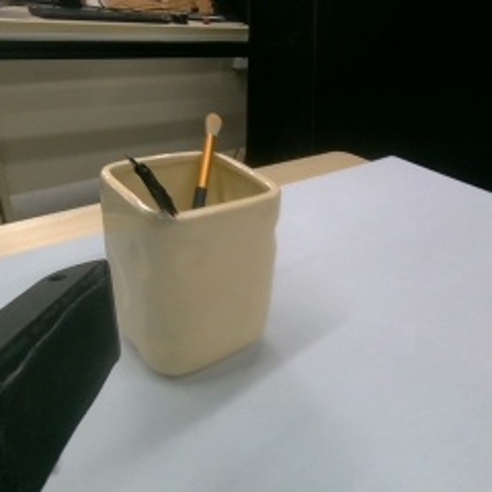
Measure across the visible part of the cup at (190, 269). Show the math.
Real size ~ 13.6 cm
Endpoints: (190, 152), (190, 372)
Size in pixels = 372 - 152 = 220 px
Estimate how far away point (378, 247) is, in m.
0.435
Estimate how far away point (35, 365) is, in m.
0.064
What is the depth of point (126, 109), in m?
1.521
